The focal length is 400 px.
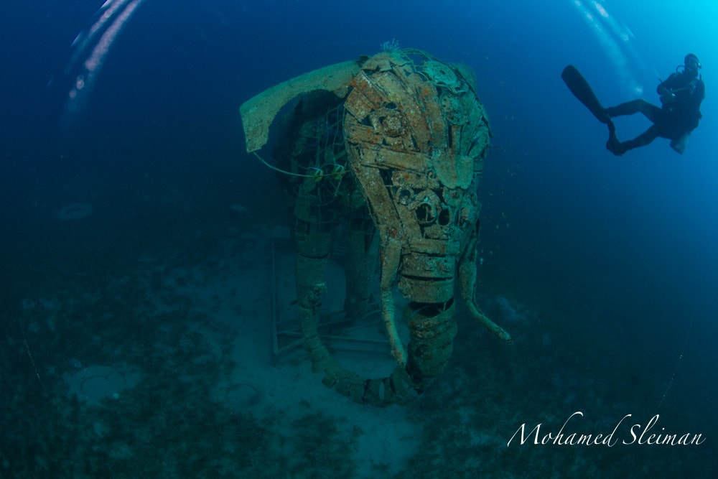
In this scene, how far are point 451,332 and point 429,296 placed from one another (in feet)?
1.10

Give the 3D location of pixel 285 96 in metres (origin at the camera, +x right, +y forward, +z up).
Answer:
(-0.64, 3.46, 1.24)

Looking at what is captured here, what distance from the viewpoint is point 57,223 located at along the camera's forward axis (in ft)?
24.8

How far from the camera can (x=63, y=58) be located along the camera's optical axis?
24.5 ft

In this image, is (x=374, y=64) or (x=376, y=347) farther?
(x=376, y=347)

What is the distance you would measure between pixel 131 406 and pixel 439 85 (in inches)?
191

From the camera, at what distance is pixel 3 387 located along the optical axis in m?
4.75

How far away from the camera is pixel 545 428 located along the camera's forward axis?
17.3 ft

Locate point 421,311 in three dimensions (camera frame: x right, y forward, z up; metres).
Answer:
(0.40, 2.59, -0.47)

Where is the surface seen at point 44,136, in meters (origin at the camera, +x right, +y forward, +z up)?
(-6.44, 8.16, 2.10)

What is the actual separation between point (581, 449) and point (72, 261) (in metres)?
8.28

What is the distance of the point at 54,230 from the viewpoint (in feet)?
24.2

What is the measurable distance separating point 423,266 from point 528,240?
28.7 feet

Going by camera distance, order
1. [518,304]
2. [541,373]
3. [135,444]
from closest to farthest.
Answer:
1. [135,444]
2. [541,373]
3. [518,304]

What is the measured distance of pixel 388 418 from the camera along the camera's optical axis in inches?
193

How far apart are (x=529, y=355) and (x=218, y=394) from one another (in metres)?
4.64

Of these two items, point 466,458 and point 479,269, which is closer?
point 466,458

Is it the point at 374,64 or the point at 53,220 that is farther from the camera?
the point at 53,220

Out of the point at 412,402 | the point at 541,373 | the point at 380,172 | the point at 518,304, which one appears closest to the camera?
the point at 380,172

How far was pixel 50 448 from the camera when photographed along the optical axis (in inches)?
165

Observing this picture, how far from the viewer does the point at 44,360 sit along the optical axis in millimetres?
5172

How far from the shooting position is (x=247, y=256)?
7.38m

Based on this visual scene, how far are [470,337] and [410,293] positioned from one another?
4170 millimetres
